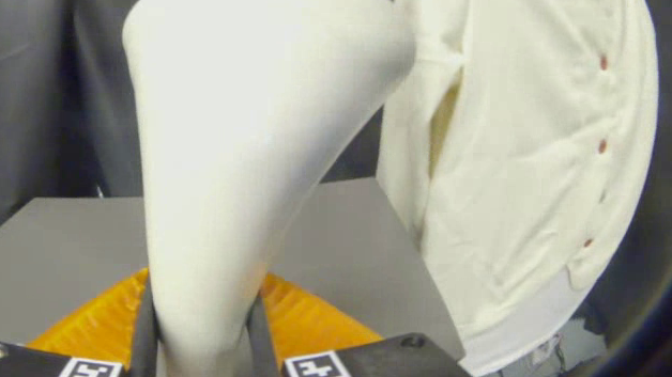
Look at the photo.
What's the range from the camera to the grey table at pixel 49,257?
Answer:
10.9 in from the camera.
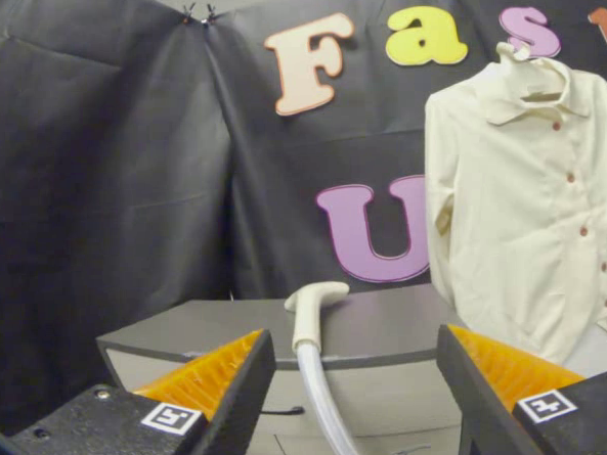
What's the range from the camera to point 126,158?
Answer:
28.2 in from the camera.
